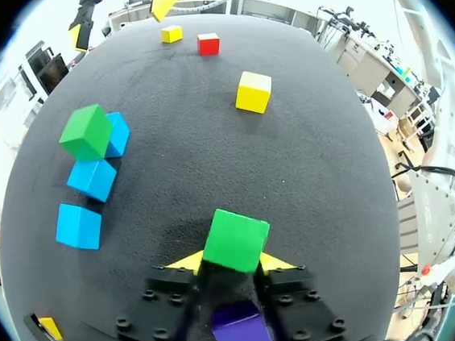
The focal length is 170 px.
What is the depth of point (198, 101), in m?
0.163
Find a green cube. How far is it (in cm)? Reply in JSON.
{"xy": [235, 239], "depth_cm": 8.9}
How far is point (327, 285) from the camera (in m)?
0.111
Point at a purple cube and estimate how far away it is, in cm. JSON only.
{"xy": [240, 331], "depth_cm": 7.2}
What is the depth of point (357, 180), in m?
0.149
